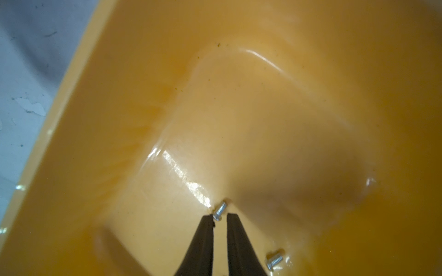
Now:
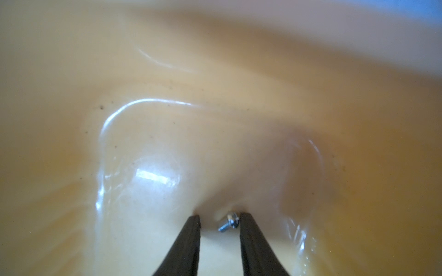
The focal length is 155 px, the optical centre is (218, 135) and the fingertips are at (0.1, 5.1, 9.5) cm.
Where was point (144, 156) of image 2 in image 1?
[225, 97]
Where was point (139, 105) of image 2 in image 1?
[244, 55]
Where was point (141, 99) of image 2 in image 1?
[249, 50]
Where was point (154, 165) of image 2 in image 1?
[228, 108]
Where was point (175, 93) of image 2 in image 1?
[278, 59]
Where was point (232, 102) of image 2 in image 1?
[316, 88]
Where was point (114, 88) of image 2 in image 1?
[237, 36]
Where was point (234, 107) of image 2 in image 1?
[315, 93]
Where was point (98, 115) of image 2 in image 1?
[212, 49]
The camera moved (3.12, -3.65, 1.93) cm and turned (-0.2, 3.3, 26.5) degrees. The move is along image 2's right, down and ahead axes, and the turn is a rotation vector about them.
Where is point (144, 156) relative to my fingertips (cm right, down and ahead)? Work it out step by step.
In image 1: (225, 97)
Lens distortion: small, but non-square pixels can throw off triangulation
Depth ≈ 9.4 cm
Right of the camera ≈ -4.5 cm
Down from the camera ≈ 1.1 cm
Offset = (right, down, depth) - fingertips = (-4.5, 1.1, 9.4) - (0.1, 5.1, 9.5) = (-4.6, -4.0, -0.1) cm
Would the fingertips close on that exact spot? no
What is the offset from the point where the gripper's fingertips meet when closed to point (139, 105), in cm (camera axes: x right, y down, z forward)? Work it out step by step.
In image 1: (244, 55)
Lens distortion: small
Without the rotation = (244, 55) rotated by (0.2, -3.3, -26.5) degrees = (197, 53)
Disparity in x = 197 - 139 = 58 px
Pixels from centre = 197 - 218 = -21 px
Depth = (focal length · move right - pixels from centre · move ahead) / disparity = (155 · 3.12 - (-21) · 1.93) / 58 = (483.6 - (-40.53)) / 58 = 524.13 / 58 = 9.0 cm
Right of the camera = (x - centre x) · depth / focal length = (139 - 218) · 9.0 / 155 = -4.6 cm
Down from the camera = (y - centre y) · depth / focal length = (105 - 135) · 9.0 / 155 = -1.7 cm
Offset = (right, down, depth) - fingertips = (-4.6, -1.7, 9.0) - (0.1, 5.1, 9.5) = (-4.7, -6.8, -0.5) cm
Would the fingertips close on that exact spot? no
